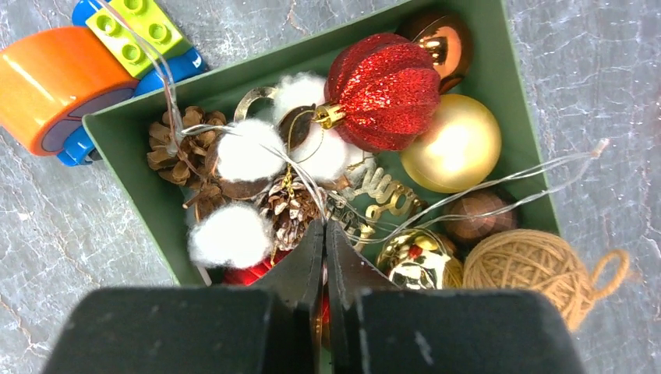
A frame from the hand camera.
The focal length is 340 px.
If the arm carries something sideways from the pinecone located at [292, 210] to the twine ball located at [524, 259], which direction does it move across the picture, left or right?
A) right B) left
A
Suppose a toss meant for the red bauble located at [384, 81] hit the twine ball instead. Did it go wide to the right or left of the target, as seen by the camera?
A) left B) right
B
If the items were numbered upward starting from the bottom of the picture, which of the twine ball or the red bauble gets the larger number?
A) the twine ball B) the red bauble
B
